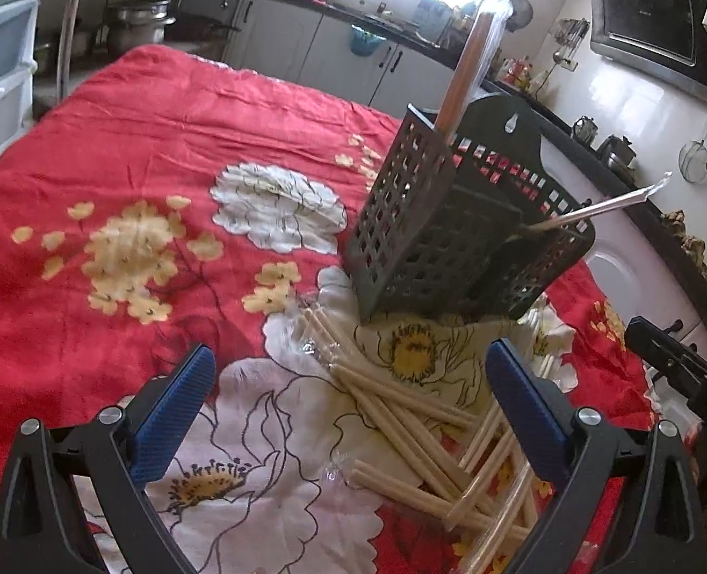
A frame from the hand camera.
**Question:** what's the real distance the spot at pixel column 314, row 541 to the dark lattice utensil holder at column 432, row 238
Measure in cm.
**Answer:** 16.4 centimetres.

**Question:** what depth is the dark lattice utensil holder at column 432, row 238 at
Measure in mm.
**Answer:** 177 millimetres.

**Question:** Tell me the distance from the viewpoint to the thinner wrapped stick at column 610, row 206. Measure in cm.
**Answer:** 16.1 centimetres.

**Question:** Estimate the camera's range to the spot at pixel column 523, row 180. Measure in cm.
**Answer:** 25.2 centimetres.

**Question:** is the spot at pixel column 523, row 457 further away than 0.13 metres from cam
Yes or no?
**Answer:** Yes.

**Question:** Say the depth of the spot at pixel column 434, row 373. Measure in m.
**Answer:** 0.206 metres.

